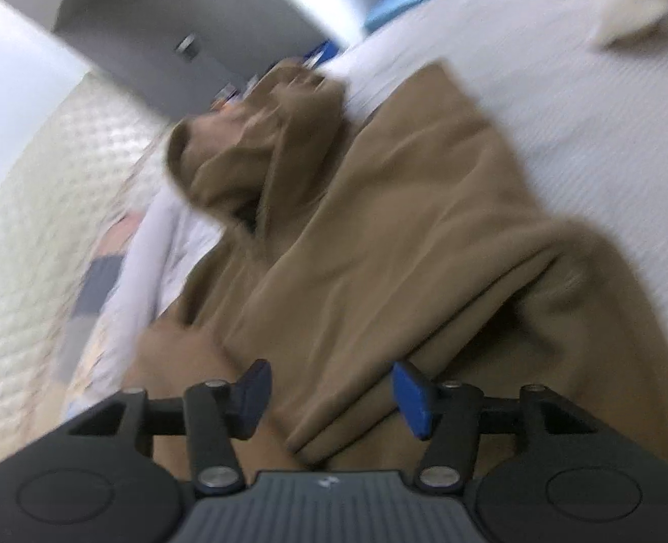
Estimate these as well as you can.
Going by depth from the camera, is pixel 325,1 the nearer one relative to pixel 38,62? no
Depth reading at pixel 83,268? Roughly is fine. 88 centimeters
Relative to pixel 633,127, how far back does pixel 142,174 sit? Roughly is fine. 86 centimeters
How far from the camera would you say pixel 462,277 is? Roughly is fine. 13 centimeters
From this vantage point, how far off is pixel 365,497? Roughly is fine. 5 centimeters
